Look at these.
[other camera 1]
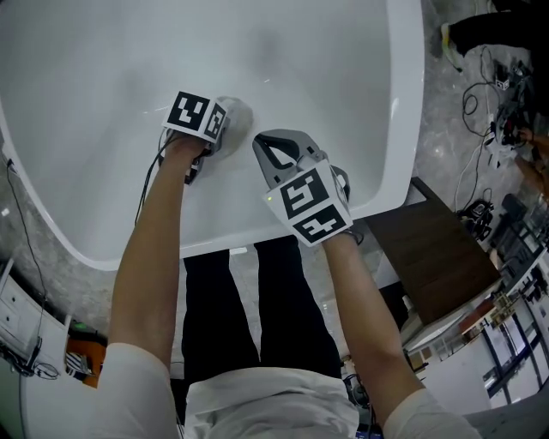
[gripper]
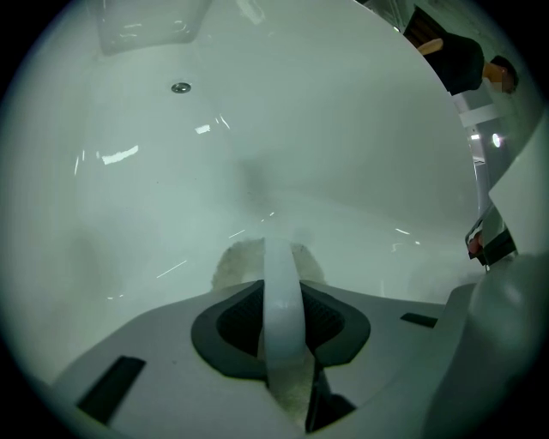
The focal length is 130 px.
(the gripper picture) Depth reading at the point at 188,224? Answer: 24.9 cm.
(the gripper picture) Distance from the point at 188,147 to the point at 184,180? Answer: That's roughly 9.1 cm.
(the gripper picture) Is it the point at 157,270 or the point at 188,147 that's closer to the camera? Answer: Going with the point at 157,270.
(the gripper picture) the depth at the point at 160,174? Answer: About 22.3 cm.
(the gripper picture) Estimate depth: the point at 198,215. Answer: Maybe 26.2 cm.
